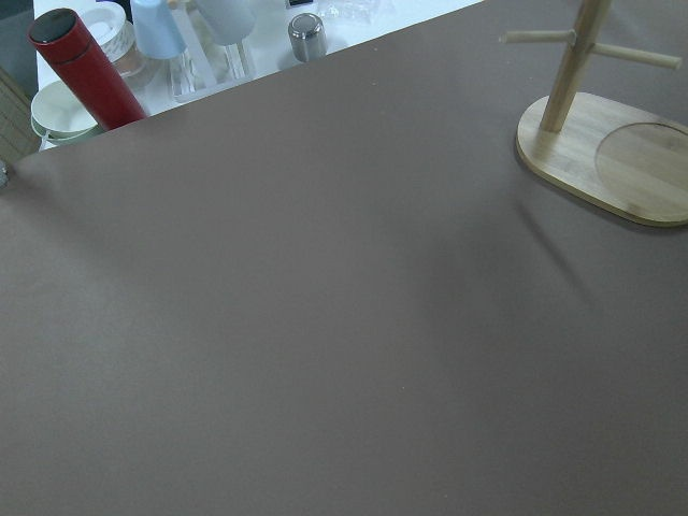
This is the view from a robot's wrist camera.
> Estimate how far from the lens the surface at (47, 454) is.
about 0.485 m
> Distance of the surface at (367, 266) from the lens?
about 0.532 m
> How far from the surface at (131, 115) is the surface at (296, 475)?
about 0.540 m
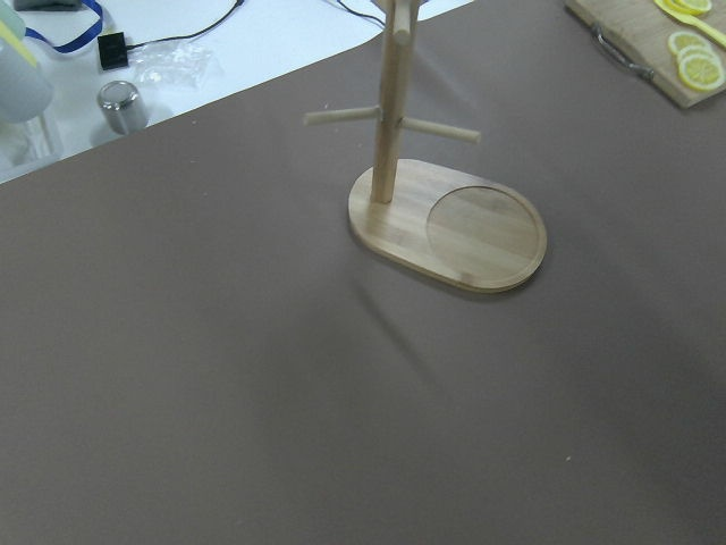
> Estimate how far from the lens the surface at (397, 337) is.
about 0.510 m
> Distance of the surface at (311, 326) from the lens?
about 0.514 m
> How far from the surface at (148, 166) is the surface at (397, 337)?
about 0.351 m
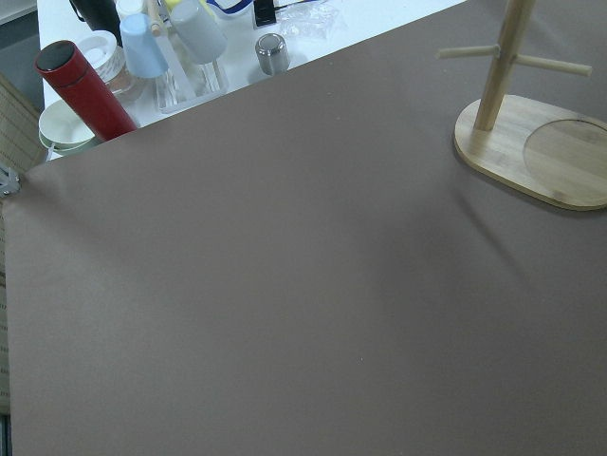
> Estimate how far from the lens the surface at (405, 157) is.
about 0.589 m
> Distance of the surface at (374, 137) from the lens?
about 0.612 m
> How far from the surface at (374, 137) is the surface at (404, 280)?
about 0.213 m
